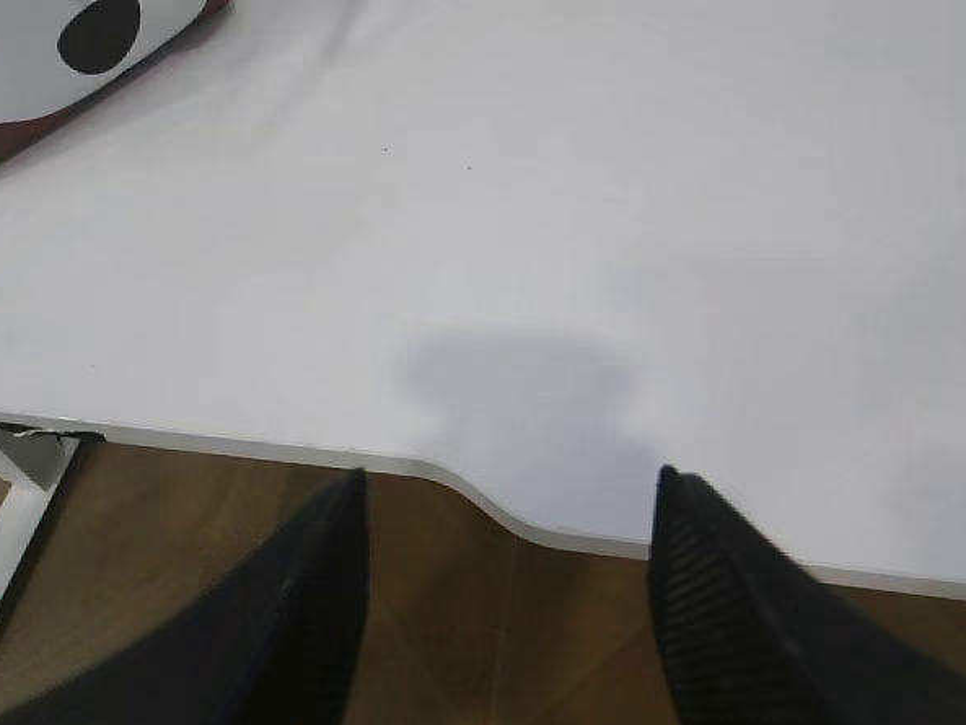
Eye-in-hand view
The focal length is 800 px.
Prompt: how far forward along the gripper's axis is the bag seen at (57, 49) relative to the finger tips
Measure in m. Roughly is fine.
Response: 0.35 m

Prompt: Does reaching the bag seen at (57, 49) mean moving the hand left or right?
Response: left

